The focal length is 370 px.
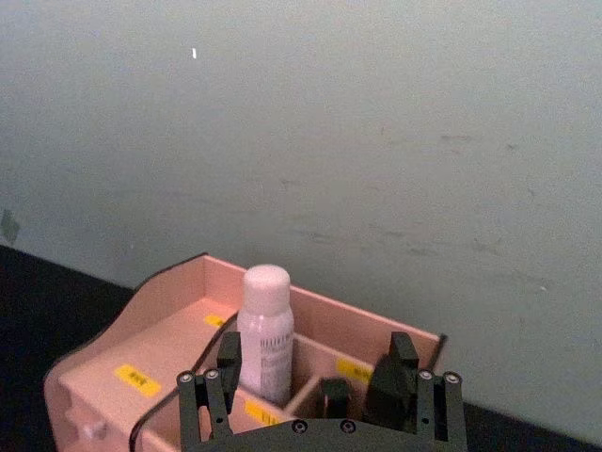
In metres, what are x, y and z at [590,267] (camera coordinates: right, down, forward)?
(0.265, 0.038, 0.334)

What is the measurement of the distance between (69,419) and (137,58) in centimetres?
41.8

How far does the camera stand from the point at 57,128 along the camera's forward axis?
58.7 centimetres

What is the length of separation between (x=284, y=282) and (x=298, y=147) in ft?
0.648

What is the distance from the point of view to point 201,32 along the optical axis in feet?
1.404

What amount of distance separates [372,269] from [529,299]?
157 millimetres

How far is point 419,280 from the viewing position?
0.405 m

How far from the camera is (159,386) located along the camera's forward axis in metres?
0.306

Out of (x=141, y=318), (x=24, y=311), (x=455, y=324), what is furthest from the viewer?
(x=24, y=311)

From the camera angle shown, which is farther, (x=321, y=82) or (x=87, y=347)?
(x=321, y=82)

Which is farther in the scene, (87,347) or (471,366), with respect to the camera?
(471,366)

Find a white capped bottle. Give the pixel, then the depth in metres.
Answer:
(265,331), 0.270 metres

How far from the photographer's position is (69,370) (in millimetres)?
317

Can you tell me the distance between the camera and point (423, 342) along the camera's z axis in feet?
1.004

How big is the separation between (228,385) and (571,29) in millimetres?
357

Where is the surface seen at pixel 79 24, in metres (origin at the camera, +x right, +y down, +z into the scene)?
(-0.300, -0.276, 0.503)

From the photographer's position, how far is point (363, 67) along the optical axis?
36.4 centimetres

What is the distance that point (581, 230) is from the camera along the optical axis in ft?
1.075
